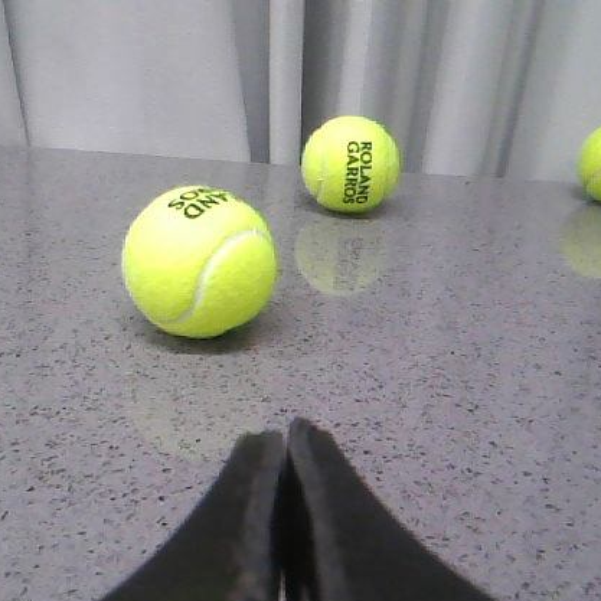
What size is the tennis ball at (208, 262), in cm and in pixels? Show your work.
True size: about 6.6 cm
Endpoints: (123, 262), (275, 262)
Size in the image = 275 - 123 = 152 px
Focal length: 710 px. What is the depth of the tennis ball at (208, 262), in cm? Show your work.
Depth = focal length * true size / size in the image = 710 * 6.6 / 152 = 30.8 cm
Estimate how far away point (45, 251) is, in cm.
41.4
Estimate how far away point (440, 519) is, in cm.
22.6
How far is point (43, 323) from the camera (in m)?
0.33
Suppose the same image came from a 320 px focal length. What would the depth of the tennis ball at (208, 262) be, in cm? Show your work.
Depth = focal length * true size / size in the image = 320 * 6.6 / 152 = 13.9 cm
